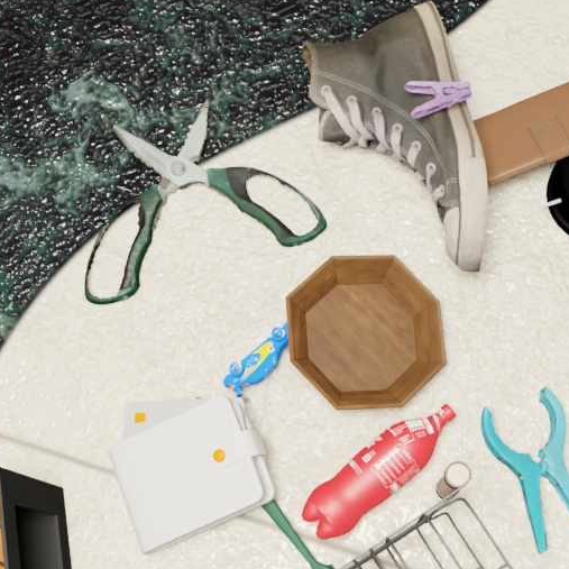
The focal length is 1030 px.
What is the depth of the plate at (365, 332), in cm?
81.3
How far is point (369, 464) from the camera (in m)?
0.769
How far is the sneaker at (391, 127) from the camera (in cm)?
82.9
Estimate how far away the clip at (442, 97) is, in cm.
78.7
